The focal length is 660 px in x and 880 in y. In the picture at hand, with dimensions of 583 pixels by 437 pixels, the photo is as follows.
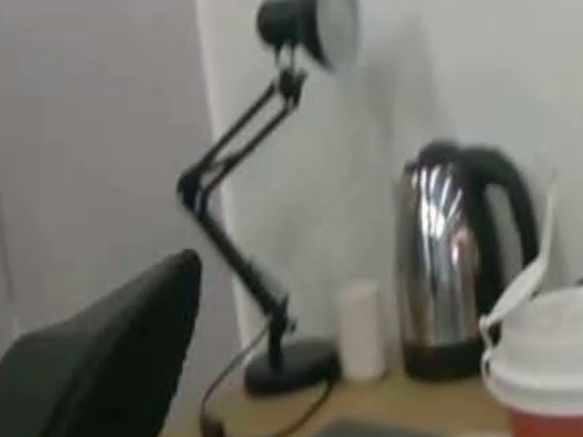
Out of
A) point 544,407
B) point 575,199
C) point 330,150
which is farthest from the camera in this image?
point 330,150

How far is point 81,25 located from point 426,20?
26.57 inches

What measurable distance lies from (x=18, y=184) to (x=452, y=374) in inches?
32.57

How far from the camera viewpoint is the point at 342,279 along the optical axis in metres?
1.209

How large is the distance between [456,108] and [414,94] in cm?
8.1

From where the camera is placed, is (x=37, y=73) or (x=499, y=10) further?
(x=37, y=73)

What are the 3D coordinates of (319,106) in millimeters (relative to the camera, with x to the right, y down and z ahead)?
(55, -150, 1180)

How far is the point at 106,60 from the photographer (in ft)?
4.353

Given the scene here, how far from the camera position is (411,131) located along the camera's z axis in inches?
40.61

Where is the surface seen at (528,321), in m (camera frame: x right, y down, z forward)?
(0.104, 0.034, 0.277)

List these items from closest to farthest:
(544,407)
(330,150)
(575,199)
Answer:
(544,407), (575,199), (330,150)

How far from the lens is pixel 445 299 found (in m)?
0.848

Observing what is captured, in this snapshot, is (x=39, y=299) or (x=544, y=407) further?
(x=39, y=299)

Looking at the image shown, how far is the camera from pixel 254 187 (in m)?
1.353

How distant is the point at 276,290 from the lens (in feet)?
3.384

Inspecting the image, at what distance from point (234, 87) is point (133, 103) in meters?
0.194

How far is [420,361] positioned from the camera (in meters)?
0.877

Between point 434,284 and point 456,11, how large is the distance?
1.011 feet

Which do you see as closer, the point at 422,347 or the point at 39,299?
the point at 422,347

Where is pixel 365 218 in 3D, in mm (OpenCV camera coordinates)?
(133, 0, 1142)

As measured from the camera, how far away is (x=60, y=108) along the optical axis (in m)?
1.294

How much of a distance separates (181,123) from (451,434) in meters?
0.853

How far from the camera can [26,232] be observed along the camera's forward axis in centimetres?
127.7
